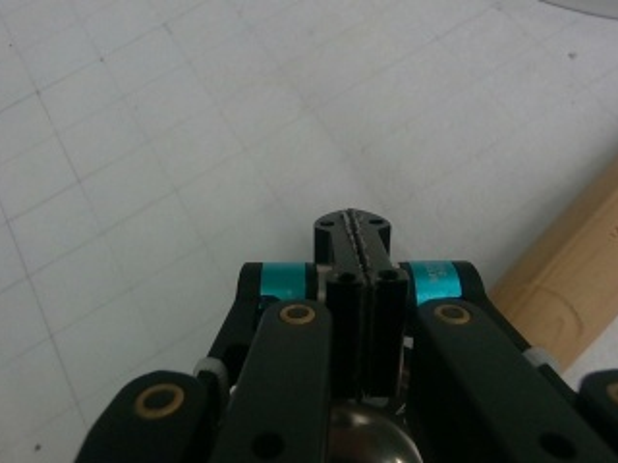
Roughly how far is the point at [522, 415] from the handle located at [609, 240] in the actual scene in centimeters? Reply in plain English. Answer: About 7.3 centimetres.
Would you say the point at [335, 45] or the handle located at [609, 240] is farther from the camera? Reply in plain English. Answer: The point at [335, 45] is further away.
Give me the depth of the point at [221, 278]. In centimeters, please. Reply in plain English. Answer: The point at [221, 278] sits about 11.4 centimetres away.
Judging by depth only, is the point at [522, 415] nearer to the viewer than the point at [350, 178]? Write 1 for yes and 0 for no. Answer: 1
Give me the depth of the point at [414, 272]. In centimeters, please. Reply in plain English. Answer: Looks like 8.0 centimetres.
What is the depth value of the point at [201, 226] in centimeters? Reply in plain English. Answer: 11.9 centimetres.
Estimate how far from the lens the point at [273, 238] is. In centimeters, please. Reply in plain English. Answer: Approximately 11.6 centimetres.
